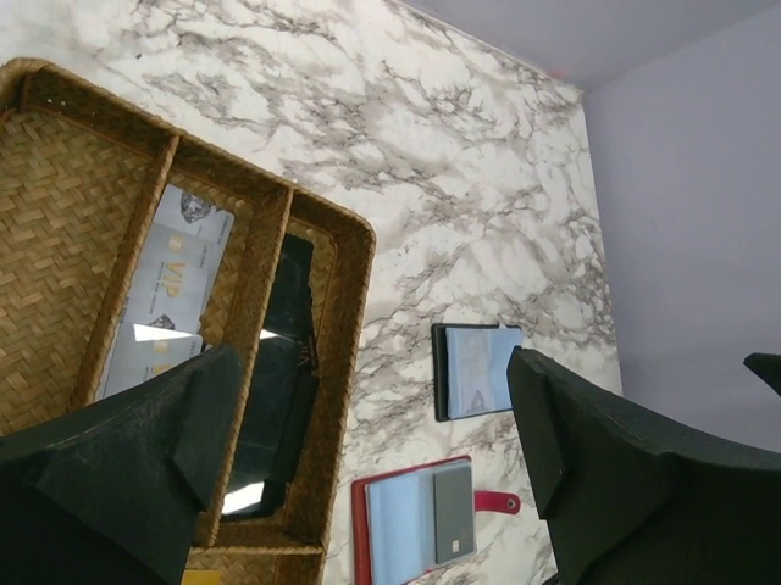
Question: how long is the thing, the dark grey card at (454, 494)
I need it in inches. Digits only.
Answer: 3.5

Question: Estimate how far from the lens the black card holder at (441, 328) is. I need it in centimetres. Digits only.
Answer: 51.6

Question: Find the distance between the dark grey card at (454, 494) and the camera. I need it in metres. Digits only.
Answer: 0.490

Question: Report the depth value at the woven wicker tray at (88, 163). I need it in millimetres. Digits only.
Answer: 316

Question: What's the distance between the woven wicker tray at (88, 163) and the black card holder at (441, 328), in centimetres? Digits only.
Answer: 34.6

